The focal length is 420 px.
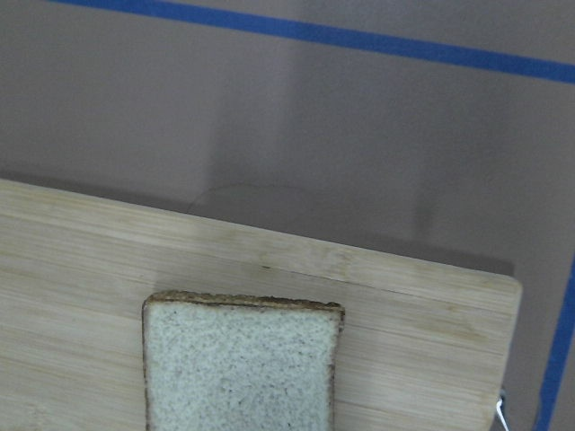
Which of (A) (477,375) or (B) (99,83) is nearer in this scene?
(A) (477,375)

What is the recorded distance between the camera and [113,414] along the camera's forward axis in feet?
0.822

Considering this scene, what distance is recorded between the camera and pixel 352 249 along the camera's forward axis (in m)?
0.231

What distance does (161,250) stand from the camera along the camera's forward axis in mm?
239

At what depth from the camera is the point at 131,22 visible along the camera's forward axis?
0.817 feet

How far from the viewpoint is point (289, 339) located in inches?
8.80

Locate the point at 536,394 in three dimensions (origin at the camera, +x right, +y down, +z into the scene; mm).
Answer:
(144, 105, 240)

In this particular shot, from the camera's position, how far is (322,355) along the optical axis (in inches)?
8.75

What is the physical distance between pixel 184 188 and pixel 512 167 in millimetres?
190

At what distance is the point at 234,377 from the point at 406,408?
9.8 centimetres

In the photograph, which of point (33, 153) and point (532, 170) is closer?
point (532, 170)

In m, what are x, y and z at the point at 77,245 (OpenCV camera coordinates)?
(-0.123, 0.018, 0.243)

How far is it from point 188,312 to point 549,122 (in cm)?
22.5

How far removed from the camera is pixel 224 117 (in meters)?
0.247

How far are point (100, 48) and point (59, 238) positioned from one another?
0.117 meters

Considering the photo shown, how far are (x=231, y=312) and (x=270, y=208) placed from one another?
0.213 feet

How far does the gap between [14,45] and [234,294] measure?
0.678 ft

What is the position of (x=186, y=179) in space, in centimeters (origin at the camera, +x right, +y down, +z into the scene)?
(-6.2, -2.1, 25.2)

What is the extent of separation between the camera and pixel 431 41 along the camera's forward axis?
0.234 metres

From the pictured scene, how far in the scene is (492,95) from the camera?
0.762ft
